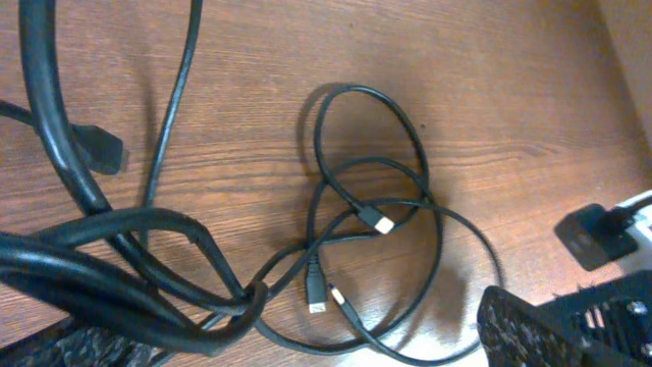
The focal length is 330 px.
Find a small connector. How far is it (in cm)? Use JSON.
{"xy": [370, 214], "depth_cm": 27.0}
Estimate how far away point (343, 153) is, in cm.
28.5
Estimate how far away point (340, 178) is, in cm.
27.7
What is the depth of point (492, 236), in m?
0.357
